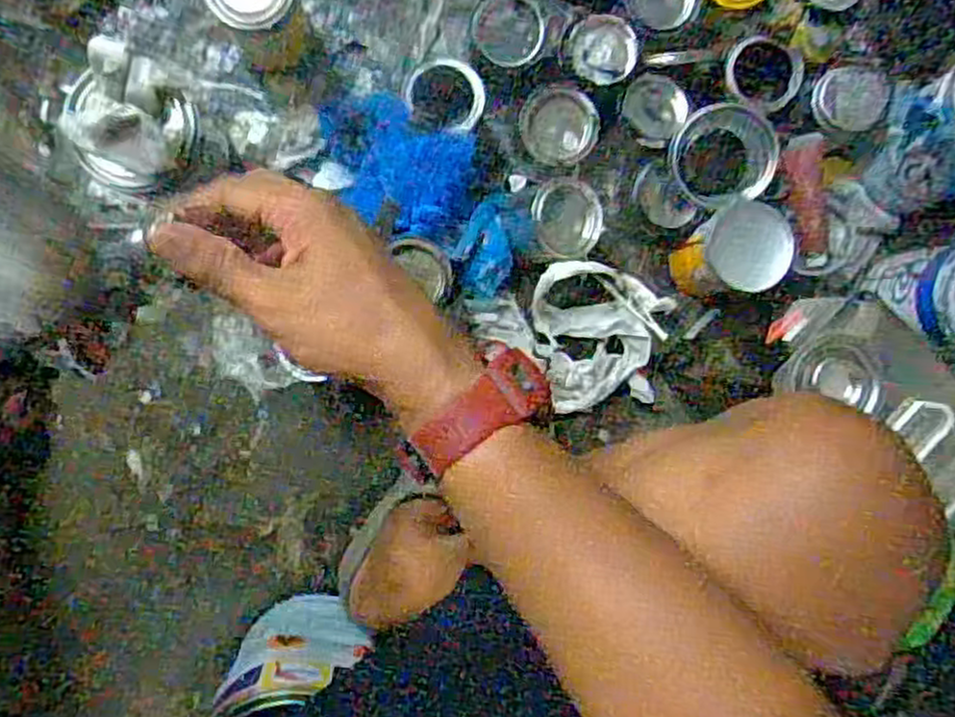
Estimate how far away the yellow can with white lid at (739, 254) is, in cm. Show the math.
Edges: (669, 256), (795, 256)
Actual span ~ 11.7 cm
Apparent span = 795 - 669 = 126 px
Focal length ~ 760 px
Depth = focal length * actual span / apparent span = 760 * 11.7 / 126 = 70.6 cm
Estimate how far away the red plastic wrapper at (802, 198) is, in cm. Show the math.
Edges: (805, 134), (808, 264)
Actual span ~ 12.0 cm
Apparent span = sqrt((808 - 805)**2 + (264 - 134)**2) = 130 px
Depth = focal length * actual span / apparent span = 760 * 12.0 / 130 = 70.2 cm
